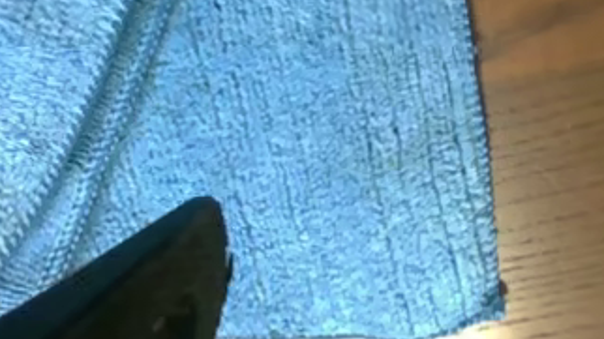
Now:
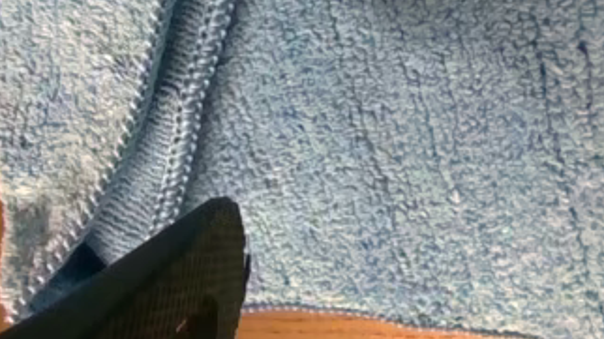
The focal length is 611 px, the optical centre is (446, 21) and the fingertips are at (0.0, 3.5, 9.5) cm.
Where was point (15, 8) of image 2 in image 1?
out of view
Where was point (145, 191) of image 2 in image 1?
[35, 252]
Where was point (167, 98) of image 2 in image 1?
[71, 172]
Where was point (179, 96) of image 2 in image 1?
[82, 170]
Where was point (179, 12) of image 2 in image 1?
[94, 105]
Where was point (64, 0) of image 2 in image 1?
out of view
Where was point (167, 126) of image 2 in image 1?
[67, 195]
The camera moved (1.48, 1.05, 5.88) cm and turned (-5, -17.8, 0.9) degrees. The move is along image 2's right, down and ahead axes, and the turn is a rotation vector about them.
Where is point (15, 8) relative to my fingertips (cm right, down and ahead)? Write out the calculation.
Match in image 1: out of view, so can't triangulate
Estimated depth: about 12.2 cm
Right of the camera = (x - centre x) * depth / focal length = (15 - 446) * 12.2 / 611 = -8.6 cm
Down from the camera = (y - centre y) * depth / focal length = (8 - 21) * 12.2 / 611 = -0.3 cm
From the fingertips = (right, down, depth) - fingertips = (-8.6, -0.3, 12.2) - (0.0, 3.5, 9.5) = (-8.6, -3.8, 2.7) cm
Between the fingers? no
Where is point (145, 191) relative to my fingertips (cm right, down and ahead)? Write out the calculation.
Match in image 1: (35, 252)
Lens distortion: small
With the camera's turn undone = (35, 252) rotated by (5, 17.8, -0.9) degrees = (279, 170)
Disparity in x = 279 - 145 = 134 px
Pixels from centre = 279 - 446 = -167 px
Depth = (focal length * move right - pixels from centre * move ahead) / disparity = (611 * 1.48 - (-167) * 5.88) / 134 = (904.28 - (-981.96)) / 134 = 1886.24 / 134 = 14.1 cm
Right of the camera = (x - centre x) * depth / focal length = (145 - 446) * 14.1 / 611 = -6.9 cm
Down from the camera = (y - centre y) * depth / focal length = (191 - 21) * 14.1 / 611 = 3.9 cm
From the fingertips = (right, down, depth) - fingertips = (-6.9, 3.9, 14.1) - (0.0, 3.5, 9.5) = (-6.9, 0.4, 4.6) cm
Between the fingers? no
